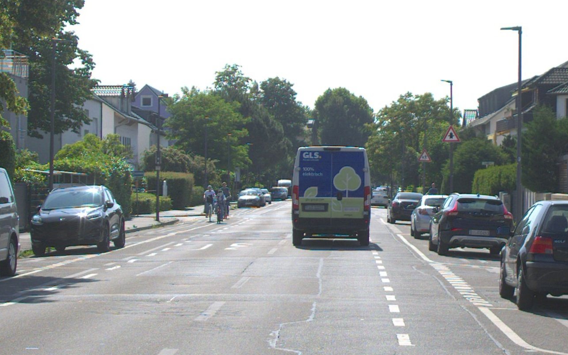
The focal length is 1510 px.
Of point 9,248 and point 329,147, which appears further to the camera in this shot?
point 329,147

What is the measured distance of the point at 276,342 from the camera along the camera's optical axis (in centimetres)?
1466

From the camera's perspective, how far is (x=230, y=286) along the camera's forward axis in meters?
22.6

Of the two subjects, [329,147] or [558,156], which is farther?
[558,156]

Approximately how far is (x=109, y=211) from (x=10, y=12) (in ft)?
22.0

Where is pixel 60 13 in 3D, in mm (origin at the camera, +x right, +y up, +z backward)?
(-4227, 3097, -28708)

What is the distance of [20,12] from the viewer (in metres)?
32.3

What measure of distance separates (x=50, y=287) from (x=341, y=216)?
16480 millimetres

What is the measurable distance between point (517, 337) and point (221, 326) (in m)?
3.14

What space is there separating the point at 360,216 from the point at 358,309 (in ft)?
64.3

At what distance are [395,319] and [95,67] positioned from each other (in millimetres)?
63767

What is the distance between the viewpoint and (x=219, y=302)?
19.5 m

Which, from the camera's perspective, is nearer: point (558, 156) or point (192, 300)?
point (192, 300)

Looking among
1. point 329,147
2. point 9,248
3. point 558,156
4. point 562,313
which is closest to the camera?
point 562,313

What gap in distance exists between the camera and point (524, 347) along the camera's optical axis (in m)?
14.8

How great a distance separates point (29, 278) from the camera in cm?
2486

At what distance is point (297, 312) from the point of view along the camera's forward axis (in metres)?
17.8

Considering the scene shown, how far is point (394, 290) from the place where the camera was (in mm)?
22228

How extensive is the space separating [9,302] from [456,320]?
6.02 meters

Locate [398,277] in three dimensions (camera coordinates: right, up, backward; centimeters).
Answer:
(195, -168, -2558)

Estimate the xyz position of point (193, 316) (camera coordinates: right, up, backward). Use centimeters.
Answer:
(-103, -158, -1723)

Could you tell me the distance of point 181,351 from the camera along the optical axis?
44.8ft

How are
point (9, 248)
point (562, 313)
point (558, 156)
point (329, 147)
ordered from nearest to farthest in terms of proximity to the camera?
point (562, 313) < point (9, 248) < point (329, 147) < point (558, 156)
